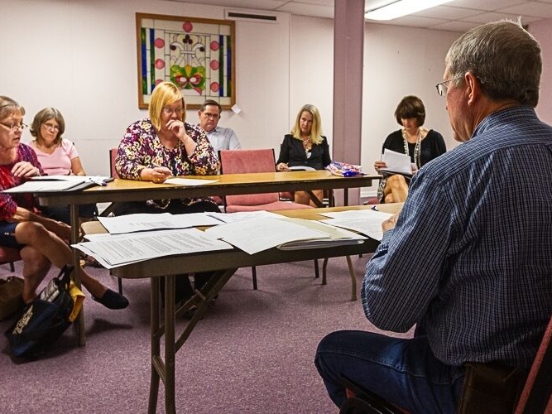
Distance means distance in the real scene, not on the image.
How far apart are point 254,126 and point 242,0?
4.90ft

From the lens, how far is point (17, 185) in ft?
8.05

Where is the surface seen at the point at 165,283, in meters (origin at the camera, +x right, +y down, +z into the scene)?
(-0.28, 0.20, 1.25)

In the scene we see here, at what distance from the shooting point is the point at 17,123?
2.42 meters

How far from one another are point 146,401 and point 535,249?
4.82 ft

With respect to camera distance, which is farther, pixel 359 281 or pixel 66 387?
pixel 359 281

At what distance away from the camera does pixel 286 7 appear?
5.96 metres

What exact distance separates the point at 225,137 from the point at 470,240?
4.42m

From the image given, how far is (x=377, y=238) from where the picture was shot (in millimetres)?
1231

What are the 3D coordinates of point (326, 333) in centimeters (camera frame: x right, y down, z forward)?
(25, 62, 244)

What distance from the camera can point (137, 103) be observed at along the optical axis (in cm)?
562

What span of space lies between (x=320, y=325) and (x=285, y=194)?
73.3 inches

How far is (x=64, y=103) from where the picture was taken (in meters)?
5.28

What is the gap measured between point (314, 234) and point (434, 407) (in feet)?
1.51

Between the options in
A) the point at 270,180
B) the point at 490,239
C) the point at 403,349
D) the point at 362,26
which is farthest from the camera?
the point at 362,26

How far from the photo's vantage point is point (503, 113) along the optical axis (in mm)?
914

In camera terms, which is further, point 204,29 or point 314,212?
point 204,29

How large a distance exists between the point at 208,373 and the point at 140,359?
33 centimetres

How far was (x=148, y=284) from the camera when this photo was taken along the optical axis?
3.17m

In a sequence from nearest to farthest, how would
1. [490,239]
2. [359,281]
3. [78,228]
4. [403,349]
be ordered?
[490,239], [403,349], [78,228], [359,281]

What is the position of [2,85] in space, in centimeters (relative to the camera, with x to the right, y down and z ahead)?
(-285, -126, 501)

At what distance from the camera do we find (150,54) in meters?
5.53

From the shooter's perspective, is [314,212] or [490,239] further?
[314,212]
